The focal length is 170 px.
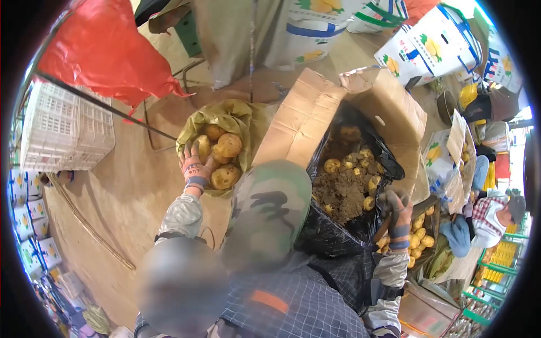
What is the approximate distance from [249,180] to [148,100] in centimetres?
83.5

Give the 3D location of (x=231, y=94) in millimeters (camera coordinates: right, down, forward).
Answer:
(-202, -370, 753)

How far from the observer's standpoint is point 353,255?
471mm

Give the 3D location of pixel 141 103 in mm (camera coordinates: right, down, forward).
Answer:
(-721, -375, 689)

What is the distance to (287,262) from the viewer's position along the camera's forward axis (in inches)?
15.06

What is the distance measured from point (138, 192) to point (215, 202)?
0.441 meters

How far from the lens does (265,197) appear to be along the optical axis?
0.969 feet

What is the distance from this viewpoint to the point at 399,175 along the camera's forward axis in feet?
1.790

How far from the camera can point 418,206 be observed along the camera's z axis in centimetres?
71.8

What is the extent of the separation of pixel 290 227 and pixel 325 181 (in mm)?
388

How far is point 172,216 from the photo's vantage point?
1.246 ft

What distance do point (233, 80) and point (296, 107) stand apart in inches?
16.44

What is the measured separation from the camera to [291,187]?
28.8 centimetres

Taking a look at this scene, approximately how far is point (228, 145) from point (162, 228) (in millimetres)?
328

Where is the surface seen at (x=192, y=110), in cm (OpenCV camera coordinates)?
(-39.3, -30.1, 73.4)

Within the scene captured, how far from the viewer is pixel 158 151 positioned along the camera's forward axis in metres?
0.704

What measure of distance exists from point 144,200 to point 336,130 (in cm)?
95.8

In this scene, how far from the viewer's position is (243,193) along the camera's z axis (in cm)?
33.3
